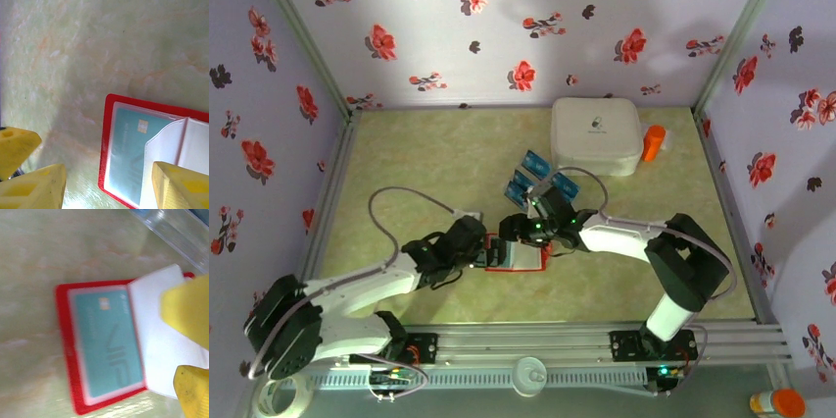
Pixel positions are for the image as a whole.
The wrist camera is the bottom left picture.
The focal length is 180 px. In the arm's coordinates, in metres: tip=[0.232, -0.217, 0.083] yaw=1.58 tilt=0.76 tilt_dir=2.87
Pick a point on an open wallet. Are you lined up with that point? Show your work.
Open wallet: at (65, 353)
Where the gripper would land if it went straight down: (64, 356)
Offset right in the image ≈ 0.001 m
Offset up in the image ≈ 0.003 m
Image right, in the arm's axes = (cos(yaw), sin(yaw)) = (cos(1.58), sin(1.58)) = (-0.009, 1.000)
Image up, in the arm's axes = (-sin(yaw), cos(yaw)) = (-1.000, -0.009)
Move = offset right × image right + offset up × image up = 0.001 × (-0.009, 1.000) + 0.003 × (-1.000, -0.009) = (-0.003, 0.001) m
Goal = tip + move = (0.232, -0.217) + (-0.003, 0.001) = (0.229, -0.216) m
Length of the move = √((-0.003)² + 0.001²) = 0.003 m
Lined up (within 0.02 m)? 0.003 < 0.02, so yes
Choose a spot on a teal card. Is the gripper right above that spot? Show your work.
Teal card: at (106, 343)
Where the gripper would land if it went straight down: (64, 356)
Offset right in the image ≈ 0.036 m
Offset up in the image ≈ 0.012 m
Image right, in the arm's axes = (cos(yaw), sin(yaw)) = (cos(1.58), sin(1.58)) = (-0.009, 1.000)
Image up, in the arm's axes = (-sin(yaw), cos(yaw)) = (-1.000, -0.009)
Move = offset right × image right + offset up × image up = 0.036 × (-0.009, 1.000) + 0.012 × (-1.000, -0.009) = (-0.012, 0.036) m
Goal = tip + move = (0.232, -0.217) + (-0.012, 0.036) = (0.220, -0.181) m
Length of the move = √((-0.012)² + 0.036²) = 0.038 m
Lined up (within 0.02 m)? 0.038 ≥ 0.02, so no
